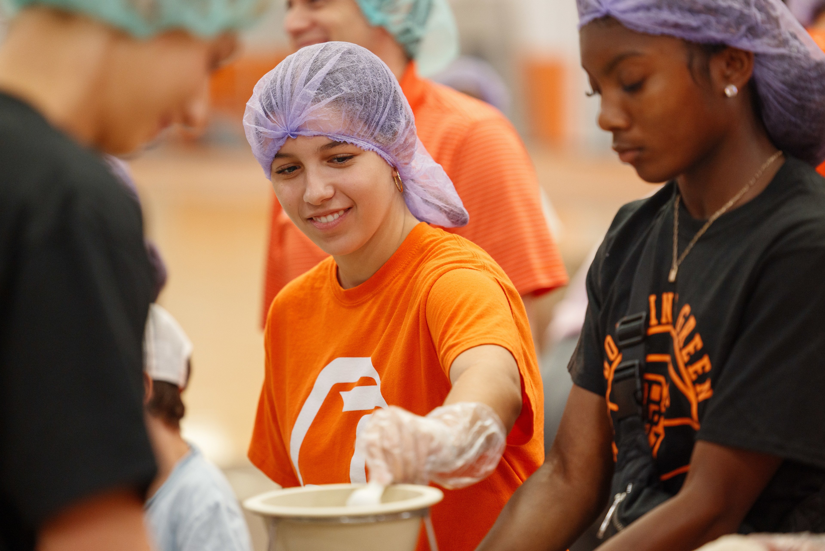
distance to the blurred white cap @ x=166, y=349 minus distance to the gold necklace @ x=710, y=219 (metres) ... 0.70
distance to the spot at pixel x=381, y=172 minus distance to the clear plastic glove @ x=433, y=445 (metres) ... 0.36
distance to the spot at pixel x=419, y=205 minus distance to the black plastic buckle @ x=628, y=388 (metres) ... 0.32
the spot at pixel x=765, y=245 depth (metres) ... 1.43
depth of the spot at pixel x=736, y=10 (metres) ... 1.48
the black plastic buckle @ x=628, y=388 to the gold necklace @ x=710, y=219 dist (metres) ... 0.20
